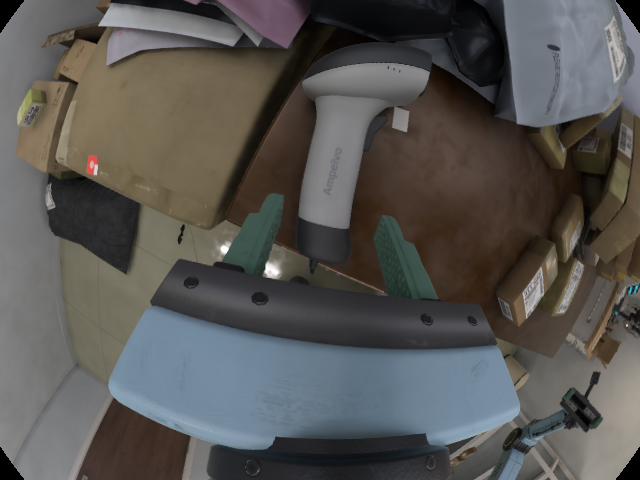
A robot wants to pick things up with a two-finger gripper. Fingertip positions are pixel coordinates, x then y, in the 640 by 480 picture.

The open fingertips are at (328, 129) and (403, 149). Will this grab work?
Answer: No

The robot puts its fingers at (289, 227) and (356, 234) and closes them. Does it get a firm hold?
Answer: No

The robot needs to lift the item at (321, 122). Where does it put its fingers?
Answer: [[294, 147], [374, 159]]

